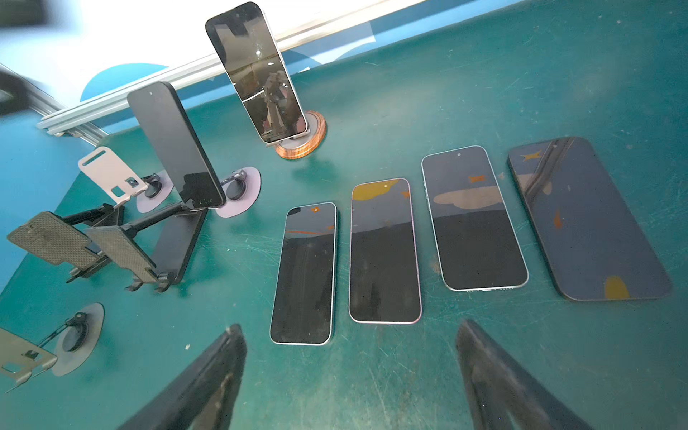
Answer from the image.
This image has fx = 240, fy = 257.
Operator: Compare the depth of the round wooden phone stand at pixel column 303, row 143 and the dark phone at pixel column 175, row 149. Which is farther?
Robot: It would be the round wooden phone stand.
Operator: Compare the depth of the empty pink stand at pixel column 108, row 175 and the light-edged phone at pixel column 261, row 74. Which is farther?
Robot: It would be the empty pink stand.
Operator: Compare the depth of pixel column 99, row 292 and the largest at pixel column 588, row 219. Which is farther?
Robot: It would be pixel column 99, row 292.
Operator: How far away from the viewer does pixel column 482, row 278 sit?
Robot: Close to 22.0 centimeters.
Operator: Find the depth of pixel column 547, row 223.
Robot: I'd estimate 22.4 centimeters.
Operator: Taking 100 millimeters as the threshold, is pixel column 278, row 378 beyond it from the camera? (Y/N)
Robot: Y
